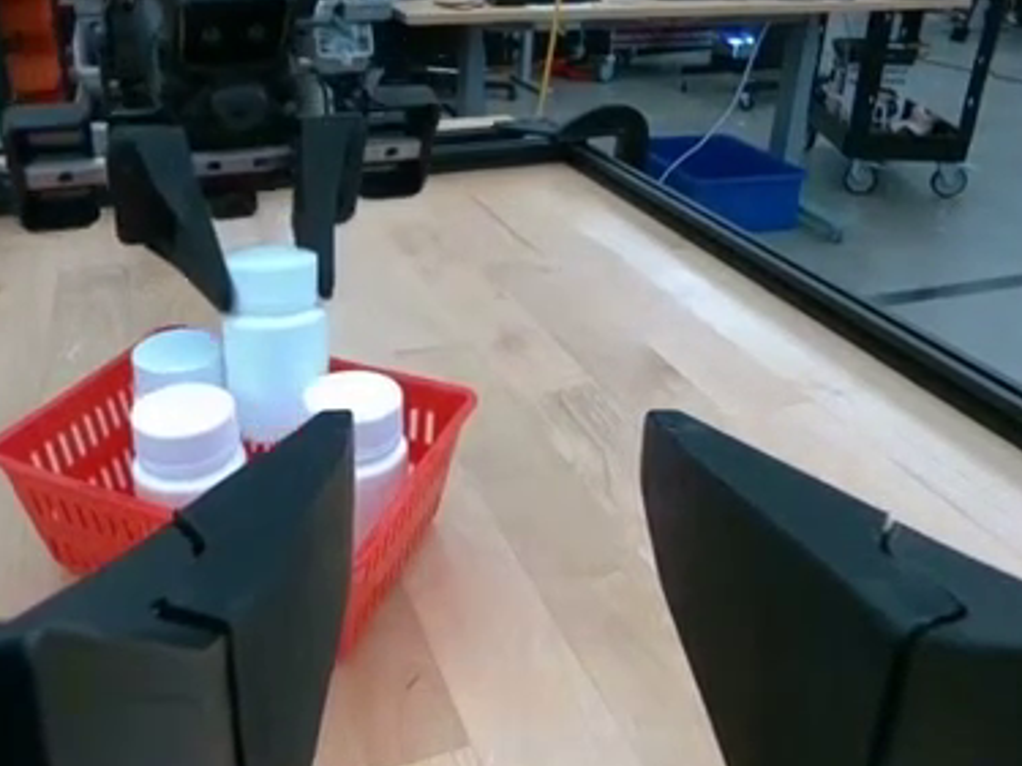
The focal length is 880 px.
Input: Determine whether the white cap @ 276,265 must move left or right to become horizontally centred in the image.
Output: right
Input: Is the width of the white cap @ 276,265 under 1.3 centimetres? (Y/N)
Output: N
Input: Which direction, right or left, gets the basket @ 64,481 over to the white cap @ 276,265?
Output: right
Input: Picture-wise, does getting the basket @ 64,481 to the white cap @ 276,265 require moving it down or up?
Output: up
